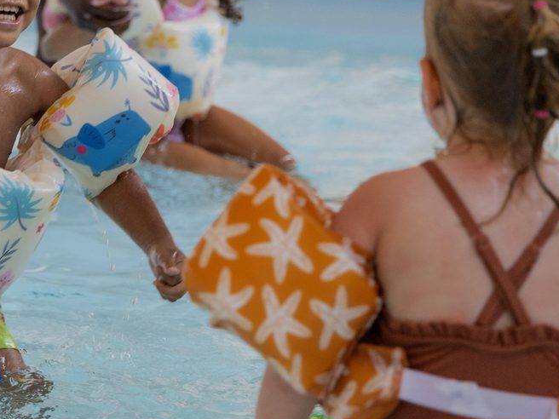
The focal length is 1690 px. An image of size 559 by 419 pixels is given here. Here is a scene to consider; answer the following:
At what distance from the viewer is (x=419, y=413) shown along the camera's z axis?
205 centimetres

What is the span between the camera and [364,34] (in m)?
7.21

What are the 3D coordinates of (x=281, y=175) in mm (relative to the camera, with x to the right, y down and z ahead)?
(2, -42, 2053)

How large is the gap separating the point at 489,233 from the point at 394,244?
11 cm

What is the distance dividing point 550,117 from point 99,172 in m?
1.11

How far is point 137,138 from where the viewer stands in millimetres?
2939

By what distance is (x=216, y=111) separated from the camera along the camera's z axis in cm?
501

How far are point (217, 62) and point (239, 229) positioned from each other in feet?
9.38

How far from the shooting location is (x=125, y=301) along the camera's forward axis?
12.7 feet

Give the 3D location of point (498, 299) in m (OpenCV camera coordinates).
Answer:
(0.26, 0.10, 2.02)

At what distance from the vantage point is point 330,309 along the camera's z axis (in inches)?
78.1

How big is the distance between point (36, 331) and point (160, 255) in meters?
0.75

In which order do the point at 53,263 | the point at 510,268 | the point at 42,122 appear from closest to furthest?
the point at 510,268 < the point at 42,122 < the point at 53,263

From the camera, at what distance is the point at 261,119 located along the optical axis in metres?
5.85

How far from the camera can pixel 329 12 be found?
7.28m

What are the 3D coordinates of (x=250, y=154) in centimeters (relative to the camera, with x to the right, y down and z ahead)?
(-9, -16, 495)

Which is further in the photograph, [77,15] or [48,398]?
[77,15]

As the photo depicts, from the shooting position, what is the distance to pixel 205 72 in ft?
15.7

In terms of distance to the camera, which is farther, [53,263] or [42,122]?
[53,263]

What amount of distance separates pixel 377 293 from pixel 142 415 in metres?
1.13

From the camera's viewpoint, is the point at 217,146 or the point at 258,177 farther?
the point at 217,146

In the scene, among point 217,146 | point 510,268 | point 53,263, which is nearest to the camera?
point 510,268

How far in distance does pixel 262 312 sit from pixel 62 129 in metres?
1.02
